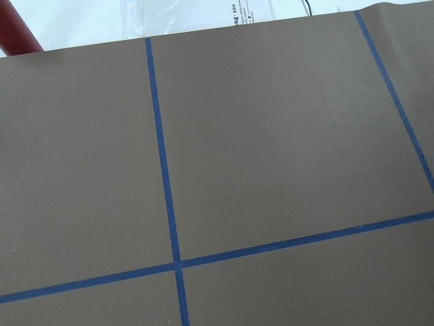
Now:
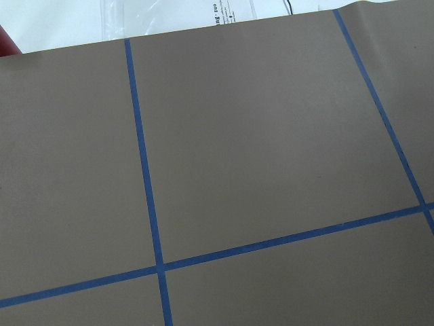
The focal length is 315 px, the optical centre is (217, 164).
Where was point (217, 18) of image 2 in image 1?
[236, 18]
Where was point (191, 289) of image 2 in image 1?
[208, 287]
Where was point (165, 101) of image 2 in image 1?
[184, 100]
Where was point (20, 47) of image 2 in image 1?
[42, 45]
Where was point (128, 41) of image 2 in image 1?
[149, 39]
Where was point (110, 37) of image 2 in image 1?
[129, 36]
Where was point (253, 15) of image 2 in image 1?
[272, 15]
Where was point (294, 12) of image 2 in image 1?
[313, 13]
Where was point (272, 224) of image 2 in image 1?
[290, 224]
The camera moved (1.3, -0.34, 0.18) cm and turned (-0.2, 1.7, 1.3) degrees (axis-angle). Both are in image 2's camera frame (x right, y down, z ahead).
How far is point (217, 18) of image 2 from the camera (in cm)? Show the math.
Same point in image 1: (236, 18)
Lens distortion: small
Corrected for the turn = (236, 18) rotated by (0.2, -1.7, -1.3) degrees = (223, 17)
Parallax in x = 223 − 217 = 6 px, too small to triangulate
Depth by eye ≈ 72.1 cm
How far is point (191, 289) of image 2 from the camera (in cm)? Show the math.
Same point in image 1: (208, 287)
Lens distortion: small
Corrected for the turn = (208, 287) rotated by (0.2, -1.7, -1.3) degrees = (201, 286)
Parallax in x = 201 − 191 = 10 px
Pixels from centre = 201 − 217 = -16 px
Depth = (focal length × move right − pixels from centre × move ahead) / parallax = (315 × 1.3 − (-16) × 0.18) / 10 = (409.5 − (-2.88)) / 10 = 412.38 / 10 = 41.2 cm
